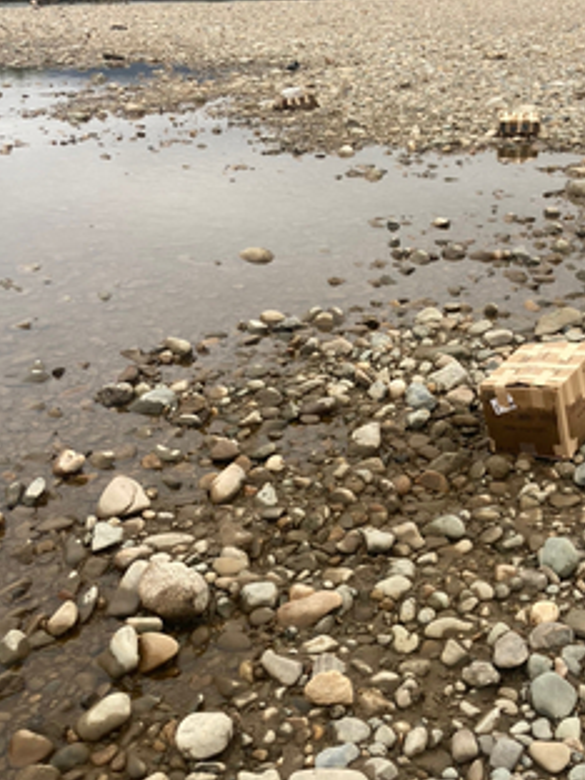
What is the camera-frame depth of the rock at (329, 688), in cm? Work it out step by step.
Edge pixels: (304, 690), (354, 690)
Actual size across the line of sight ≈ 24.6 cm
Size in the image = 354 − 304 = 50 px
Focal length ≈ 800 px
Depth = focal length × actual size / size in the image = 800 × 24.6 / 50 = 393.6 cm
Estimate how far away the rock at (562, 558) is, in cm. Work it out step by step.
Edge pixels: (540, 546), (578, 568)
Actual size across the line of sight ≈ 25.1 cm
Size in the image = √((578 − 540)² + (568 − 546)²) = 44 px
Depth = focal length × actual size / size in the image = 800 × 25.1 / 44 = 456.4 cm
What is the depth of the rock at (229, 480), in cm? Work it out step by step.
Edge pixels: (211, 500), (243, 468)
Actual size across the line of sight ≈ 31.7 cm
Size in the image = √((243 − 211)² + (500 − 468)²) = 45 px
Depth = focal length × actual size / size in the image = 800 × 31.7 / 45 = 563.6 cm
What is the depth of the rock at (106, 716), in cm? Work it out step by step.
Edge pixels: (77, 736), (131, 699)
Actual size across the line of sight ≈ 31.1 cm
Size in the image = √((131 − 77)² + (736 − 699)²) = 65 px
Depth = focal length × actual size / size in the image = 800 × 31.1 / 65 = 382.8 cm
